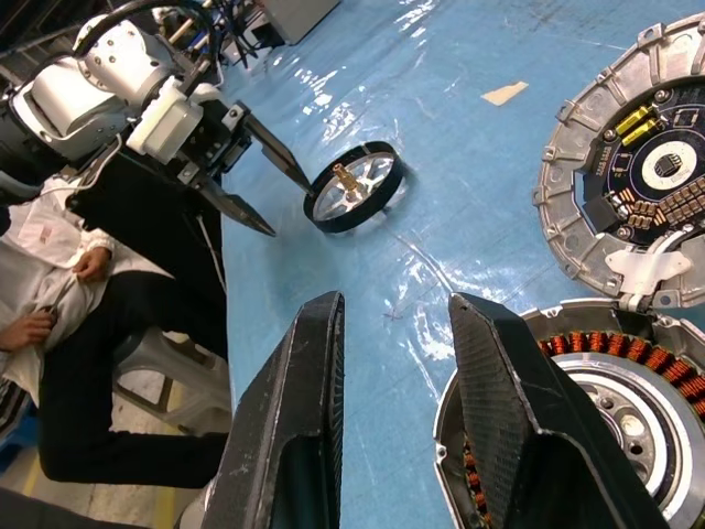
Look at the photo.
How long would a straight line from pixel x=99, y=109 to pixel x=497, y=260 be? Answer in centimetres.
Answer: 30.3 cm
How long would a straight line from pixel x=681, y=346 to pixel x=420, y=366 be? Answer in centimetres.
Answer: 11.5 cm
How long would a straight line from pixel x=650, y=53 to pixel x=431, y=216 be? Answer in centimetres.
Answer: 15.7 cm
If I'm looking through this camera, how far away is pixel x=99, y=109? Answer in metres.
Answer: 0.323 m
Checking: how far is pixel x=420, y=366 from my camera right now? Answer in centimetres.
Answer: 22.8 cm
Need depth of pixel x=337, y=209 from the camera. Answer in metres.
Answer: 0.332 m
